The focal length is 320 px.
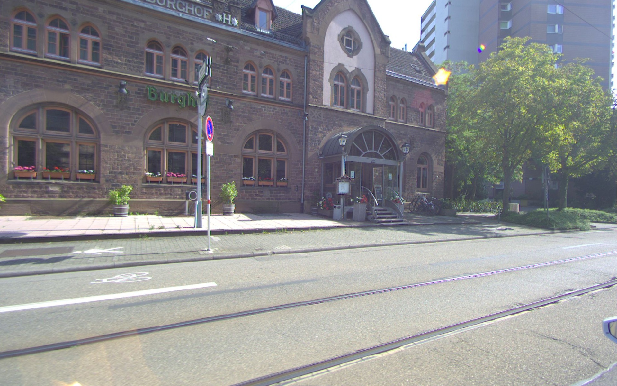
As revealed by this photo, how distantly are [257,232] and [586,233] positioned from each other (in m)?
15.0

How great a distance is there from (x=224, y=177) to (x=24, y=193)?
685cm

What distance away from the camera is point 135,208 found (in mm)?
12461

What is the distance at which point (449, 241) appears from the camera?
11.2 meters

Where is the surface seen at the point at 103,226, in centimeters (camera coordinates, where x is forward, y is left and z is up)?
(946, 619, -90)

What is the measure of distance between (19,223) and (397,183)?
14.7 metres

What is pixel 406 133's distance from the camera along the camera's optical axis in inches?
783

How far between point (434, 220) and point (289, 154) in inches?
305

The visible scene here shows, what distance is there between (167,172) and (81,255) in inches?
267

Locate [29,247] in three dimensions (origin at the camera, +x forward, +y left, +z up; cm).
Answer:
(742, 659, -117)

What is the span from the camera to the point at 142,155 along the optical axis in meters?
12.7

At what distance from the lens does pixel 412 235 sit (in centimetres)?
1183

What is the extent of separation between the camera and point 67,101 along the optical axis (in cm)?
1140

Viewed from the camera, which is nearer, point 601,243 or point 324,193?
point 601,243

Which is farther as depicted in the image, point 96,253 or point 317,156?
point 317,156

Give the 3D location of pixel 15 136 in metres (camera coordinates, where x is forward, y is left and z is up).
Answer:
(10.87, 10.14, 1.93)

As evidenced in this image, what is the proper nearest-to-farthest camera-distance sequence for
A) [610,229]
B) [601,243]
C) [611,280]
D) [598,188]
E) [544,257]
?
[611,280] → [544,257] → [601,243] → [610,229] → [598,188]

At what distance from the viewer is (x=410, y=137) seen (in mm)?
20036

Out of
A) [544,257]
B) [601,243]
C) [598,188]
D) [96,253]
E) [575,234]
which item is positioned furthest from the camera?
[598,188]

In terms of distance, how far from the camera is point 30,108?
11002mm

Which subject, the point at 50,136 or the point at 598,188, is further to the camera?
the point at 598,188

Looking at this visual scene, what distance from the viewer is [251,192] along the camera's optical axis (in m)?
14.9

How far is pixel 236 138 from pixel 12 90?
303 inches
